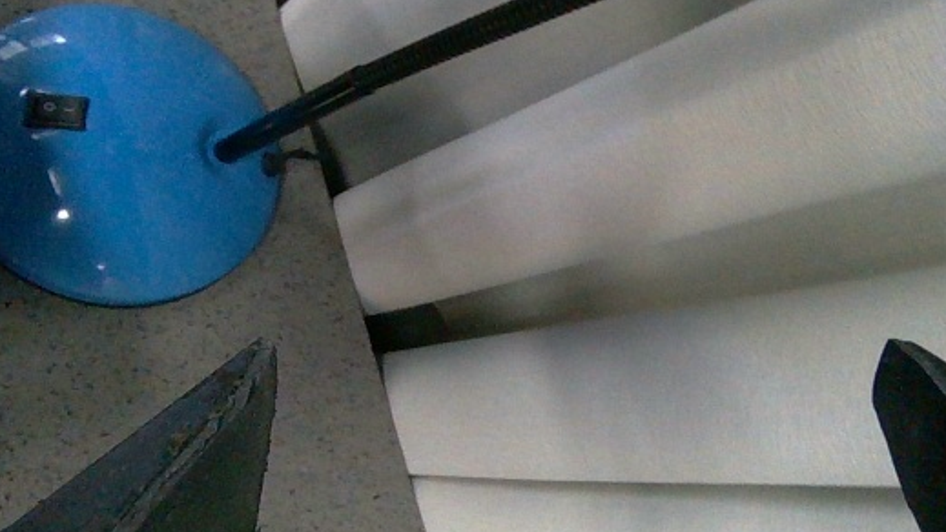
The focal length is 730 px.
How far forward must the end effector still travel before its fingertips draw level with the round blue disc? 19.7 centimetres
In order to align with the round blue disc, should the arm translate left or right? left
